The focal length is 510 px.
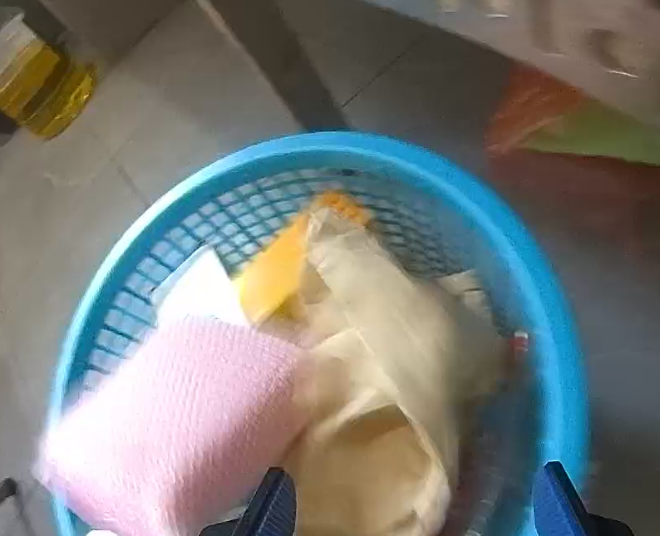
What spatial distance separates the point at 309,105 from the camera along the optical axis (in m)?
0.47

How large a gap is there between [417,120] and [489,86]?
81 millimetres

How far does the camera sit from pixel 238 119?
2.092ft

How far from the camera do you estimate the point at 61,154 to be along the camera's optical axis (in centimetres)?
83.5

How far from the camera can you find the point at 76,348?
9.82 inches

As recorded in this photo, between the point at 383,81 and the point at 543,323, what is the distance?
43.4 cm

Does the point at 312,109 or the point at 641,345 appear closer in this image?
the point at 641,345

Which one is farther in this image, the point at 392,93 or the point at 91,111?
the point at 91,111

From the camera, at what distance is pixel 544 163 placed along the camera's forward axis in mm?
427

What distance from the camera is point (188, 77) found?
74.2cm

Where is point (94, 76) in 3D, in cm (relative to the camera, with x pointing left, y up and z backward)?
(46.3, 38.2, -87.0)

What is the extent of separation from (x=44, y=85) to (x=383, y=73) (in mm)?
673

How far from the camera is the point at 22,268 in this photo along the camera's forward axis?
746mm

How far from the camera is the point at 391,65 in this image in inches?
21.08

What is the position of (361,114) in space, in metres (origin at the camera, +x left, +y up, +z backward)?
(-0.029, 0.165, -0.532)

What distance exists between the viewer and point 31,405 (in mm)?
607

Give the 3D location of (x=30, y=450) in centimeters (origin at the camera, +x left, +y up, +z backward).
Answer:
(41.6, -22.0, -57.4)

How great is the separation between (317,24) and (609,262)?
470mm

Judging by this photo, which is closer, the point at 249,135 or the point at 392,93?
the point at 392,93

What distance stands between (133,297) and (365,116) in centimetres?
34.2

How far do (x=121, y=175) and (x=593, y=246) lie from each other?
626 millimetres

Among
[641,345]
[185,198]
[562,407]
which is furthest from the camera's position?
[641,345]

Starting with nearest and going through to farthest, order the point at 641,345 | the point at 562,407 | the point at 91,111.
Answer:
the point at 562,407 → the point at 641,345 → the point at 91,111
